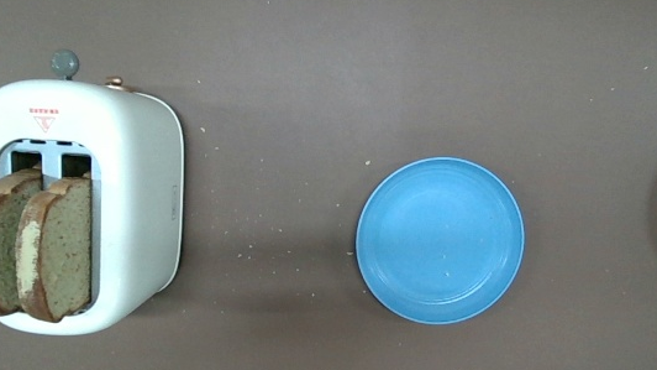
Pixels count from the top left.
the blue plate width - 20 cm
